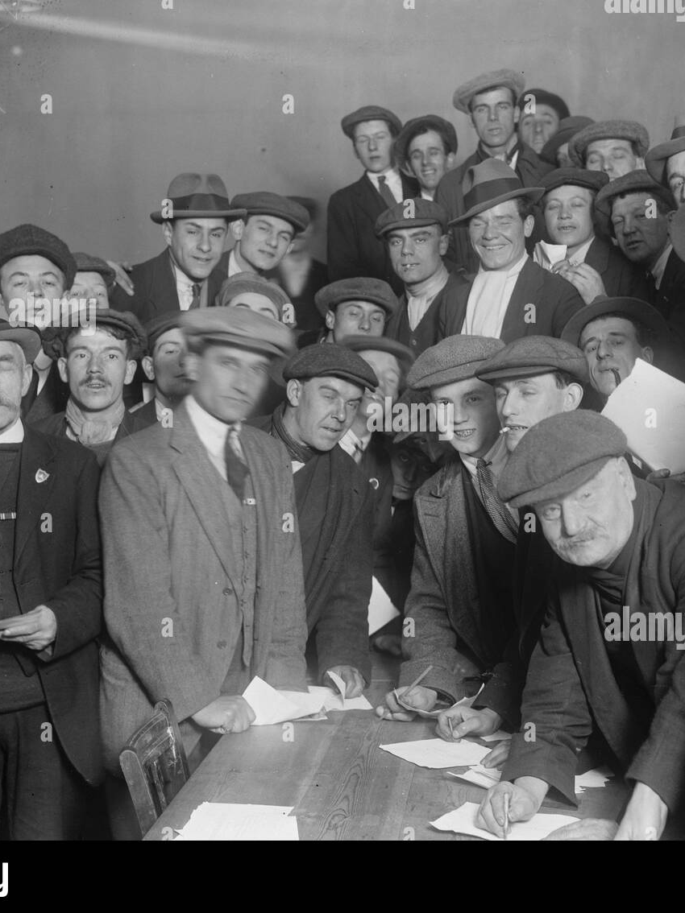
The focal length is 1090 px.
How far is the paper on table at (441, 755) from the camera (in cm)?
301.6
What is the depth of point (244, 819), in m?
2.51
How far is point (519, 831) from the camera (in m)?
2.53
